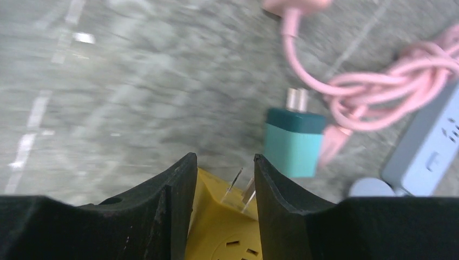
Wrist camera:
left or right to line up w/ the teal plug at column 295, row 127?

Right

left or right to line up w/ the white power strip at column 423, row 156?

Right

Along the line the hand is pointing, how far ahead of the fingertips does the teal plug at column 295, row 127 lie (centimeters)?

About 2.1cm

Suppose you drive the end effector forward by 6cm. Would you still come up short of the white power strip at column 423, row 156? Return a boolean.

False

